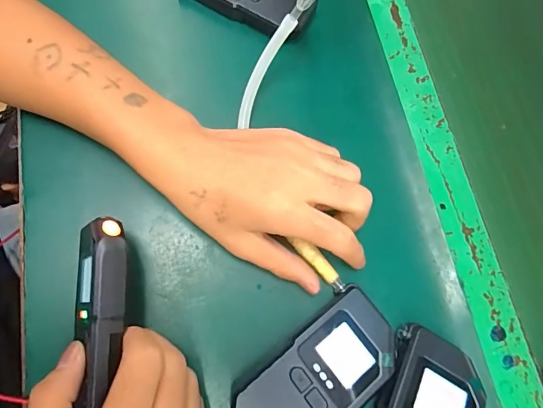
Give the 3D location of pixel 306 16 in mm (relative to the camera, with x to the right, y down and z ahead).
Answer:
(30, -163, 346)

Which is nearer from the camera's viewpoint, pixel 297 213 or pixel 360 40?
pixel 297 213

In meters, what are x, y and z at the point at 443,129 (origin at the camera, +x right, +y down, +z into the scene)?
(0.145, -0.064, 0.353)

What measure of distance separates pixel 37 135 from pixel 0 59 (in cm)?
5.9

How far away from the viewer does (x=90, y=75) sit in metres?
0.268

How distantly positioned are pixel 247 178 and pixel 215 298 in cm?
9.5

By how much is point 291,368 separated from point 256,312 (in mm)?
45

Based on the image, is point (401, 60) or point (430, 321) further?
point (401, 60)

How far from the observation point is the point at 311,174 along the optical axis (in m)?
0.262

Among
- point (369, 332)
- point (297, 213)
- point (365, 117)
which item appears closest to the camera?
point (297, 213)

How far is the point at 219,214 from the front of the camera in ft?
0.870

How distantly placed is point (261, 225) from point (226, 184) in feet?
0.111

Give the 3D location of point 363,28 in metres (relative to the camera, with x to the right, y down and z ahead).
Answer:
(0.082, -0.158, 0.362)

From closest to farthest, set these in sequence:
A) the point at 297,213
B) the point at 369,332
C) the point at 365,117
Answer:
1. the point at 297,213
2. the point at 369,332
3. the point at 365,117

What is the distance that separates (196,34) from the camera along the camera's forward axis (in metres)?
0.344

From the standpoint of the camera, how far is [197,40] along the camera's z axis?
0.342 meters

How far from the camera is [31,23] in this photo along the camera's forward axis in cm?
26.8

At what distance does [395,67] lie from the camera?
36.1cm

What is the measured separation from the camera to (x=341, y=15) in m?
0.359

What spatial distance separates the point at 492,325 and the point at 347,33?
10.22 inches

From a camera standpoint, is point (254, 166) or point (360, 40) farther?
point (360, 40)

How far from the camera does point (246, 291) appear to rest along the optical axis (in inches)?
11.83

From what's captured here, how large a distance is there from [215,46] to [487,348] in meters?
0.315
